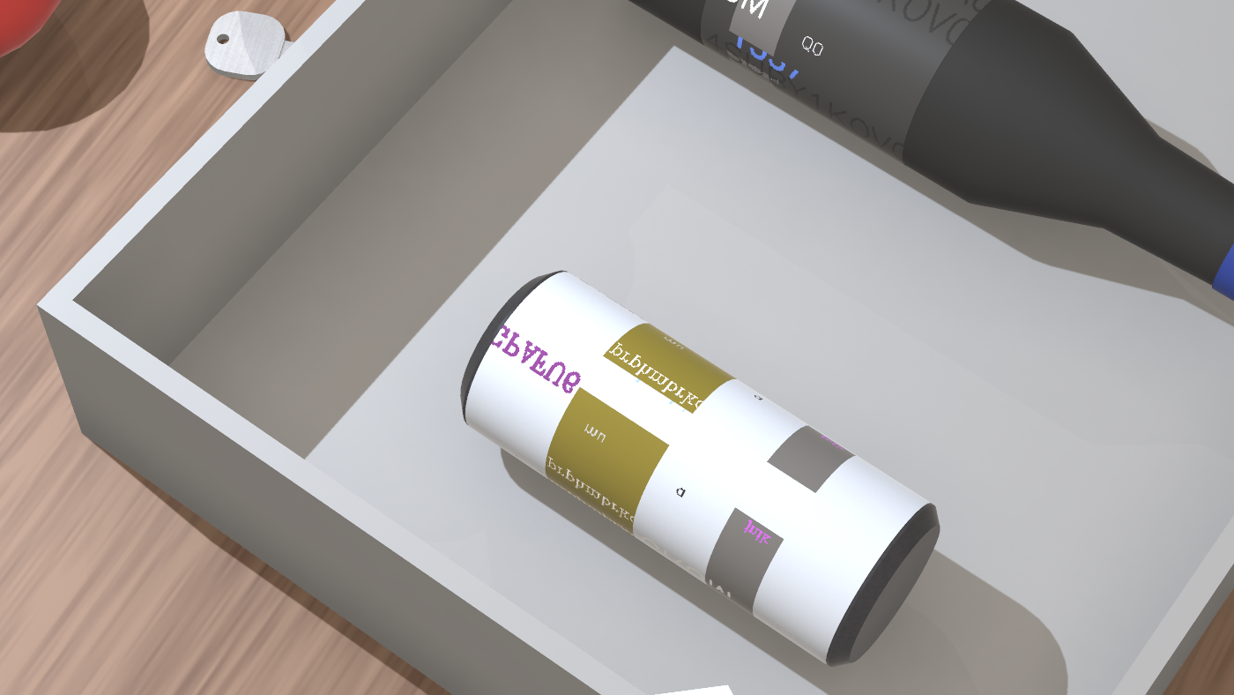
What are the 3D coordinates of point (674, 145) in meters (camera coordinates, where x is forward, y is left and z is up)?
(0.819, -0.018, 0.064)

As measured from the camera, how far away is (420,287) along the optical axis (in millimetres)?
792

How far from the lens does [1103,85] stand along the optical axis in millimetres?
771

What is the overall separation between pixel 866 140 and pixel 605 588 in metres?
0.164

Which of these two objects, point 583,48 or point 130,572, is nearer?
point 130,572

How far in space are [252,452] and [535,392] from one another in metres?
0.084

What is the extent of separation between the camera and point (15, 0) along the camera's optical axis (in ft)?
2.608

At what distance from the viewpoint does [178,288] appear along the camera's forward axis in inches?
29.73

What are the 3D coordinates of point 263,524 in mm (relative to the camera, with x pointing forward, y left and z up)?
(723, 99, -49)

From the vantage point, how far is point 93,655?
28.90 inches

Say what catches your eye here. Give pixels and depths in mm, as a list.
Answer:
- can (699, 467): 706 mm

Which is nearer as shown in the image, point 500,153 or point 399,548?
point 399,548

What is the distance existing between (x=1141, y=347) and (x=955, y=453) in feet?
0.227

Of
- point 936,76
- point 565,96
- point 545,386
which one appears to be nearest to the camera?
point 545,386

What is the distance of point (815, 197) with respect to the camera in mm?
810

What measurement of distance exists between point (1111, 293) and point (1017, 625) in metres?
0.117

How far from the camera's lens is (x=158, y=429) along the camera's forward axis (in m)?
0.719

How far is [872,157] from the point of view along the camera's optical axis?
2.684ft
